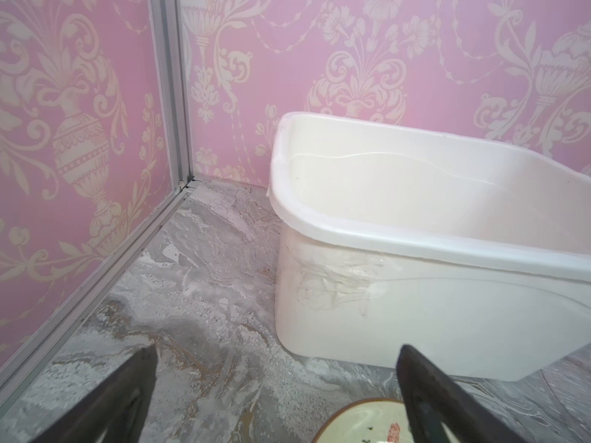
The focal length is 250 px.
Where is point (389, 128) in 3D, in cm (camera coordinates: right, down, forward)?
(10.2, -9.7, 28.3)

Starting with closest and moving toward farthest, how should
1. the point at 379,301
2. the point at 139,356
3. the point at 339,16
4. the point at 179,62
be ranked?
the point at 139,356 → the point at 379,301 → the point at 339,16 → the point at 179,62

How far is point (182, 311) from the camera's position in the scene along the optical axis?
0.28m

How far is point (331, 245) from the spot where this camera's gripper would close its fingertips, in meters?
0.09

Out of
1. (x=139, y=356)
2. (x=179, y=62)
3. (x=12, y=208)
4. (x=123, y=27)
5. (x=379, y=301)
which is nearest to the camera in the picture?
(x=139, y=356)

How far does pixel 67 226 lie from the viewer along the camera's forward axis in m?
0.29

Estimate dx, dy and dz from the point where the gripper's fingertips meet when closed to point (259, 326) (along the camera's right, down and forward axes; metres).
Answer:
(-0.034, 0.062, 0.189)

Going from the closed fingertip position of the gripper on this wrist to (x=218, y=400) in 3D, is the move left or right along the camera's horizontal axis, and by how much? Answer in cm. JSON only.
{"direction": "left", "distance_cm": 6.2}

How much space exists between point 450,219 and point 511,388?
0.579 ft

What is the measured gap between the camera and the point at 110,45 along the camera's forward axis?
0.30 meters

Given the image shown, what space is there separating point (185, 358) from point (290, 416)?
0.11 metres

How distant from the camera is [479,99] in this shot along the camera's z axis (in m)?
0.42

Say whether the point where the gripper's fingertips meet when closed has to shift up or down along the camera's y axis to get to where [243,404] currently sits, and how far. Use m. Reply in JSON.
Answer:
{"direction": "down", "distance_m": 0.105}

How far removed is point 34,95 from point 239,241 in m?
0.27

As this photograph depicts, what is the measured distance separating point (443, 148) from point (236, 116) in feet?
1.16

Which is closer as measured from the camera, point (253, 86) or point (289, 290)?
point (289, 290)

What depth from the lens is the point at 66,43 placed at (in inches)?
9.66

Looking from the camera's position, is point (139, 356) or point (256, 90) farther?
point (256, 90)

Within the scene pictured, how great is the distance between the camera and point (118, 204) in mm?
371

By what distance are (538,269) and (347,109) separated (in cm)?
36.1

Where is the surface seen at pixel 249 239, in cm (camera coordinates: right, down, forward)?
(-7.4, 2.6, 39.1)

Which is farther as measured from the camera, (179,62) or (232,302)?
(179,62)

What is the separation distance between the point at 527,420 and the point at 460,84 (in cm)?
41.3

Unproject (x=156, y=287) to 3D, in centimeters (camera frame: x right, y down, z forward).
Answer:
(-17.2, 7.6, 29.5)

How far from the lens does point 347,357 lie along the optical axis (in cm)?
25.9

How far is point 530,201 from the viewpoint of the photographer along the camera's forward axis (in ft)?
0.95

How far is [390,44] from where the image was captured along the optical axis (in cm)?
39.2
